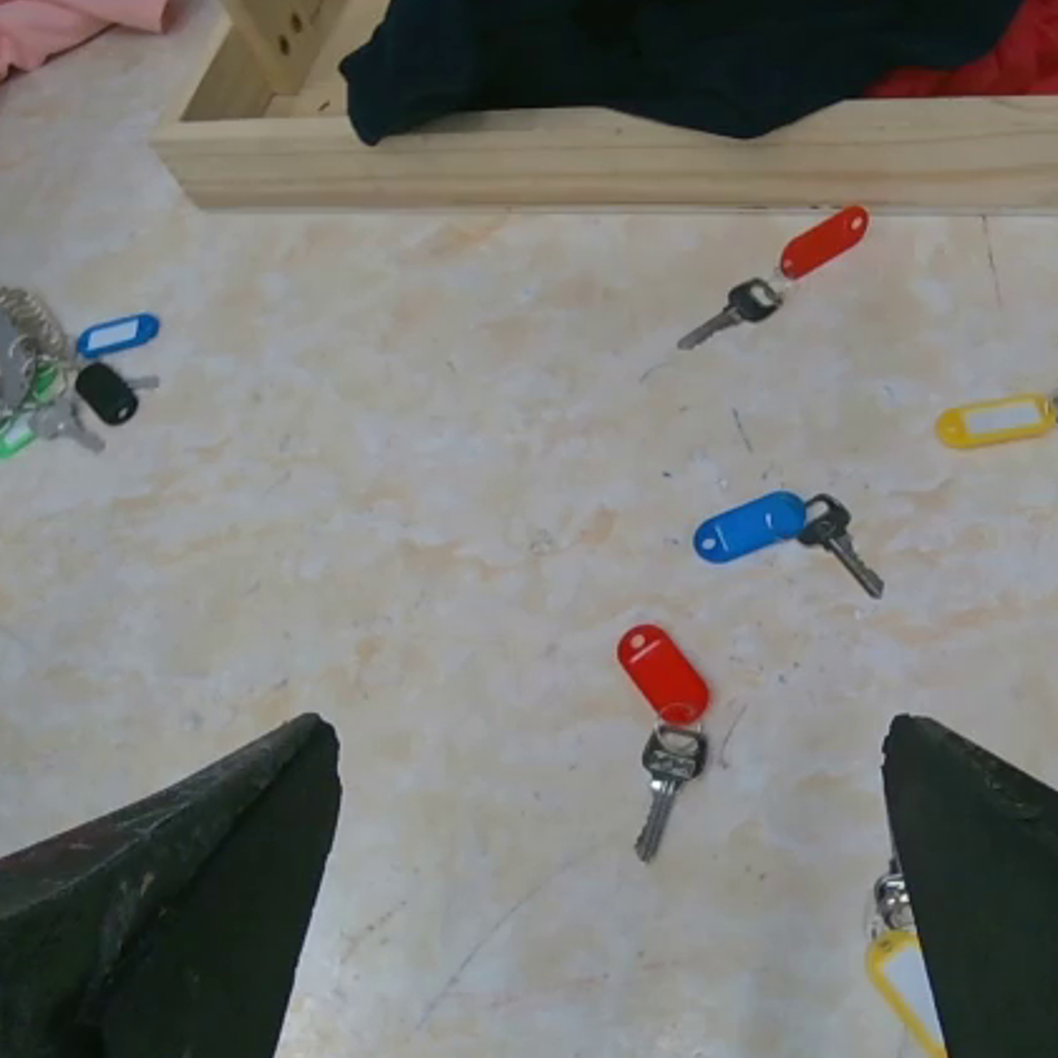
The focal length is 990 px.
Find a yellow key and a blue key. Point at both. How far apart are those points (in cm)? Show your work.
Yellow key: pixel (1008, 419), depth ≈ 41.2 cm
Blue key: pixel (769, 520), depth ≈ 40.4 cm
Difference in the image plane ≈ 11.0 cm
Depth difference = 41.2 - 40.4 = 0.8 cm
Straight-line distance = sqrt(difference in the image plane^2 + depth difference^2) = sqrt(11.0^2 + 0.8^2) = 11.0 cm
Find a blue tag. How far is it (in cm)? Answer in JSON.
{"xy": [129, 331], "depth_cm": 54.4}
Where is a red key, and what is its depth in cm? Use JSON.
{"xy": [668, 678], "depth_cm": 38.9}
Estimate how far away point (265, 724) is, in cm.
42.0
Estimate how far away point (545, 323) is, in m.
0.489
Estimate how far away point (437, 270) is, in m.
0.520
